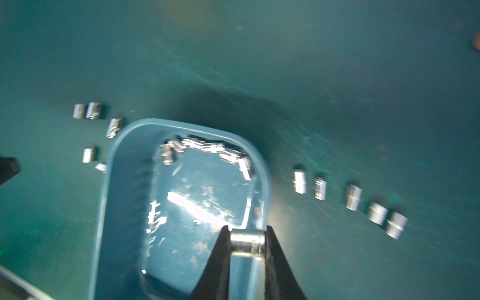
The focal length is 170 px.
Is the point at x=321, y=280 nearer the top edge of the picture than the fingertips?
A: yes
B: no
B
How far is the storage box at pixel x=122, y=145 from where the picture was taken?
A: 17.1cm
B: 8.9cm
A
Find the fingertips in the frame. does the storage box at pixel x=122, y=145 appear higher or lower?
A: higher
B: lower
A
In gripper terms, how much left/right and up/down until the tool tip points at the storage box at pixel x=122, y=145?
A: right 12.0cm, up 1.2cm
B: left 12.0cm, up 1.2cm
B
